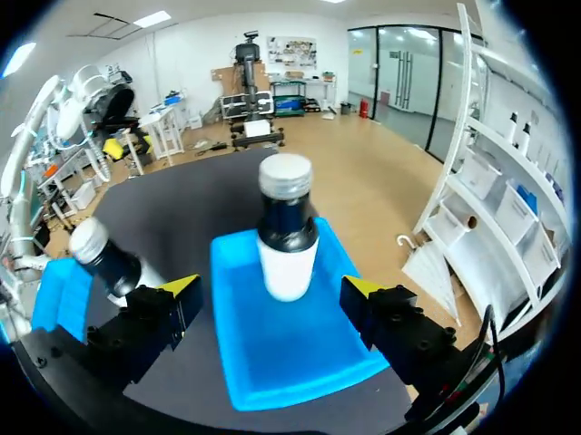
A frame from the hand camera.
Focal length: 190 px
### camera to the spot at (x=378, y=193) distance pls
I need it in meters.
The range from the camera to the spot at (x=378, y=193) is 1.66 metres.

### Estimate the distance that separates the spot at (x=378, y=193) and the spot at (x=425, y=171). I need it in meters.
The spot at (x=425, y=171) lies at a distance from the spot at (x=378, y=193) of about 1.07 metres.

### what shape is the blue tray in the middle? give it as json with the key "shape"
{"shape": "rectangular"}

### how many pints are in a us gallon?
8 pints

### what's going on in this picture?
a gripper with two black jaws is over a dark table where a black and white bottle stands on a blue tray and a similar one is off to the left, in a bright workshop-like room with shelves and robot gear.

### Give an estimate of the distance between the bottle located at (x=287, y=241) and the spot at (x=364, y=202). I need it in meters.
Straight-line distance, the bottle located at (x=287, y=241) to the spot at (x=364, y=202): 1.59 metres.

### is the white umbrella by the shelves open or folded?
folded up

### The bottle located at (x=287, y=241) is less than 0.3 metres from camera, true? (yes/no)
yes

